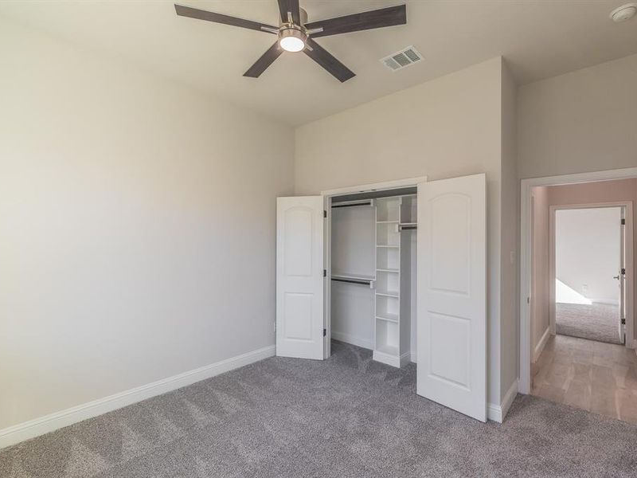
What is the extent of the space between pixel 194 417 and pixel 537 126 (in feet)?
14.0

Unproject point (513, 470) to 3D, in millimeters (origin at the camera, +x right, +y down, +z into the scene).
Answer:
(1306, 1551, 2109)

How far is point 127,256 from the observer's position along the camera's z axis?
9.28ft

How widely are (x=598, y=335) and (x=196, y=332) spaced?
631cm

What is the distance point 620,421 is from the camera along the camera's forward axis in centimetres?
271

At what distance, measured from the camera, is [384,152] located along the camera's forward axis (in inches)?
140

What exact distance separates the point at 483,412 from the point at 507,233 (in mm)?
1586

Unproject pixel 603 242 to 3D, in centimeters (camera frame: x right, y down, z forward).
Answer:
(702, 9, 783)

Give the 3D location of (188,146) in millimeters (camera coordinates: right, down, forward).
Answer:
(-1412, -993, 3274)

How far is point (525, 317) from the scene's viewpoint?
3233mm

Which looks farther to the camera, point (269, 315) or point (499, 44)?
point (269, 315)

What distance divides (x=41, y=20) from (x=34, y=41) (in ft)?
0.63

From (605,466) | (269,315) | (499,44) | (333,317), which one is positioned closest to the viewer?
(605,466)

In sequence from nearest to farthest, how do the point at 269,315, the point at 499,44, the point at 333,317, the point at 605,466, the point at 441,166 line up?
the point at 605,466 < the point at 499,44 < the point at 441,166 < the point at 269,315 < the point at 333,317

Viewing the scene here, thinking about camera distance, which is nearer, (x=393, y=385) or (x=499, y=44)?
(x=499, y=44)

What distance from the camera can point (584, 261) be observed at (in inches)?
319

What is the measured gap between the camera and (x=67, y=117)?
2494 mm

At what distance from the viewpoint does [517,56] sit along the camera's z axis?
275cm

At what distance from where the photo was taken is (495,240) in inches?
110

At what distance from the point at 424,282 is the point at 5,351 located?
3525 millimetres

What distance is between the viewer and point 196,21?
7.40ft

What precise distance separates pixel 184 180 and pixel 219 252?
0.88 m

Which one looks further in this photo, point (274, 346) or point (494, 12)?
point (274, 346)
